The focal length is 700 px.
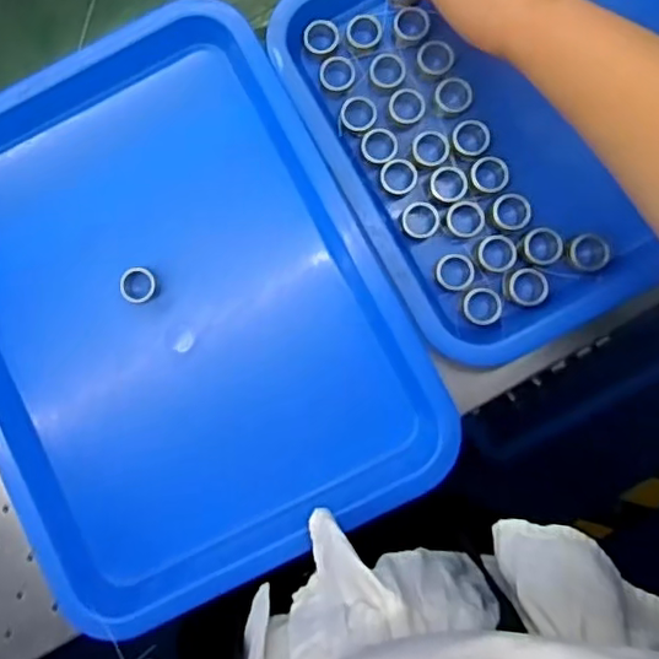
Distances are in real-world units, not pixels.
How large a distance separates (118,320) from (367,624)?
0.274m

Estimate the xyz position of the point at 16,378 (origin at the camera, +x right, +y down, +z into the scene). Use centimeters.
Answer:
(-23.2, 3.5, 50.0)

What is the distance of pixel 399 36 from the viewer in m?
0.500

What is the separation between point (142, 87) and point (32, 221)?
131mm

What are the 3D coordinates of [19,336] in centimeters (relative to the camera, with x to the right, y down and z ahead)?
(-23.2, 0.5, 50.0)

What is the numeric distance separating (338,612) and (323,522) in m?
0.049

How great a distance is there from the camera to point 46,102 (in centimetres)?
47.9

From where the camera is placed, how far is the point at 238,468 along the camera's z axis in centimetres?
53.3

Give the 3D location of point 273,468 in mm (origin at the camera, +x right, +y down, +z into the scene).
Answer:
(-45, 98, 532)

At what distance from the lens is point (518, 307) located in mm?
506

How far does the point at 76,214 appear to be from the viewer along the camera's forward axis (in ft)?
1.666

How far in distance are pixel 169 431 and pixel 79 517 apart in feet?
0.283

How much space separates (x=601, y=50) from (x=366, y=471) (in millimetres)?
304

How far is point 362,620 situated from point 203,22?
1.295 feet

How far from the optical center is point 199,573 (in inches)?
20.08

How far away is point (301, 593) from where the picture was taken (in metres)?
0.472

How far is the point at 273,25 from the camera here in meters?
0.475

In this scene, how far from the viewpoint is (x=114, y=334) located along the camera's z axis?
0.528 metres
